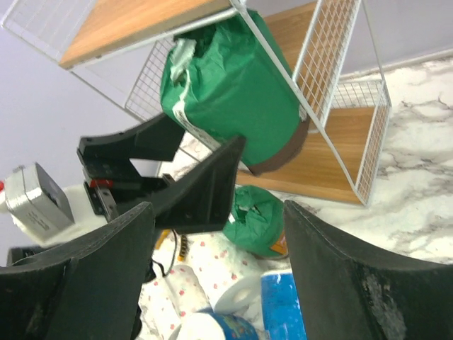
Q: Which way must the top tier move to reach the green-wrapped paper towel roll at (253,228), left or right?
(a) right
(b) left
A: (a)
Q: What is the depth of the top tier relative to the green-wrapped paper towel roll, as seen from the camera: farther or closer?
(a) farther
(b) closer
A: (b)
Q: In the displayed image, does the green-wrapped paper towel roll lie down or up relative to the top tier?
(a) up
(b) down
A: (b)
